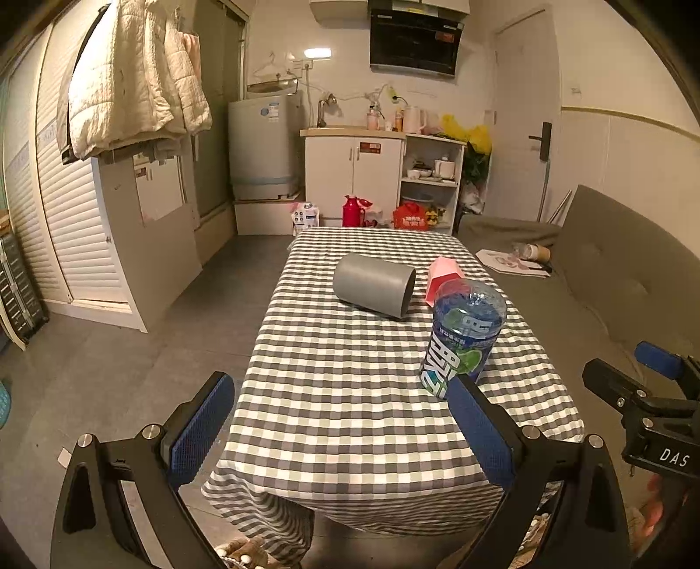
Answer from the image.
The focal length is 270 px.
- the grey cup grip opening (centimeters): 7
- the grey cup tip-to-tip length (centimeters): 12
- the grey cup camera range (centimeters): 34
